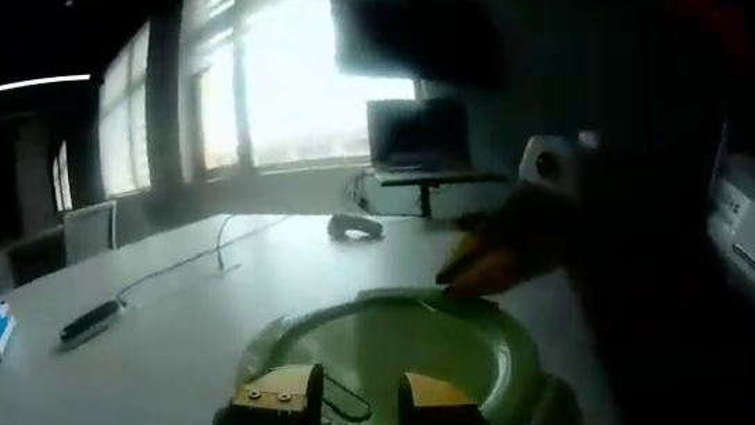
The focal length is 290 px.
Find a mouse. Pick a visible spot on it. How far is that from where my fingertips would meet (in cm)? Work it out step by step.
Where the fingertips would meet: at (346, 355), depth ≈ 12.4 cm
Mouse: at (355, 225), depth ≈ 68.1 cm
Ahead = object depth − fingertip depth = 68.1 − 12.4 = 55.7 cm
Right of the fingertips ≈ 1.2 cm
Down from the fingertips ≈ -8.7 cm
Straight-line distance = √(ahead² + right² + down²) = √(55.7² + 1.2² + (-8.7)²) = 56.4 cm
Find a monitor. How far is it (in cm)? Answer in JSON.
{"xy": [417, 136], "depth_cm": 94.2}
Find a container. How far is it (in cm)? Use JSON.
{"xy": [511, 400], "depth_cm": 10.4}
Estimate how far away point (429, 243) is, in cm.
58.9
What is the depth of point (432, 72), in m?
0.82
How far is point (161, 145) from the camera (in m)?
2.00
